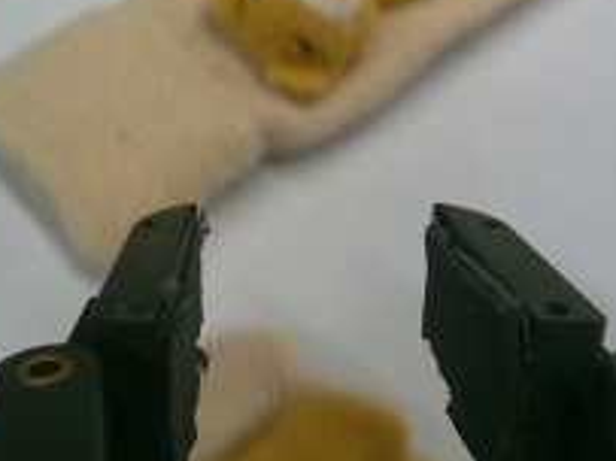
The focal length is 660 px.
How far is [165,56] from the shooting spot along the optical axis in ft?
0.554

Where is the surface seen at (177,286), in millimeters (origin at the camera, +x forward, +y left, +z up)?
(80, 16, -7)

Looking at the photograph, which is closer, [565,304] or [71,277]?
[565,304]

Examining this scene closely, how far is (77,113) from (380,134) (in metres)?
0.080

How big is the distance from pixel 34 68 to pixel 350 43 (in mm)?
82

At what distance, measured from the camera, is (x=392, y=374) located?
147 millimetres

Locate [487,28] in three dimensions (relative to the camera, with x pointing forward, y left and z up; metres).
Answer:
(0.204, -0.054, 0.062)

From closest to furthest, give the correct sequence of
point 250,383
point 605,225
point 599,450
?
point 599,450
point 250,383
point 605,225

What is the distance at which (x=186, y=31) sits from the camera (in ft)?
0.571

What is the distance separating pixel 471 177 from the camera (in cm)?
17.5

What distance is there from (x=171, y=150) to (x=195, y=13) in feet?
0.152

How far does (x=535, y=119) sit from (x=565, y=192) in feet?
0.080

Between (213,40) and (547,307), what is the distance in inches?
4.96

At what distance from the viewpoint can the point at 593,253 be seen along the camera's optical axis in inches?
6.44

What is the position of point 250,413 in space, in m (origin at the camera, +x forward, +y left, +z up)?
(0.133, 0.012, -0.037)

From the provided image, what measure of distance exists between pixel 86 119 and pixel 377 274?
8.0cm

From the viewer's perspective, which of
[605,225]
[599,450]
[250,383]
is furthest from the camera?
[605,225]

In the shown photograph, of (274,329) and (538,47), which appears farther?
(538,47)

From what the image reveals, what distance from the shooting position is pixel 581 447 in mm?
75

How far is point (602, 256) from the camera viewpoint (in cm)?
16.3

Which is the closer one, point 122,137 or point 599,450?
point 599,450

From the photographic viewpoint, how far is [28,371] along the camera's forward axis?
0.067m

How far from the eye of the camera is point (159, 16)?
0.176m
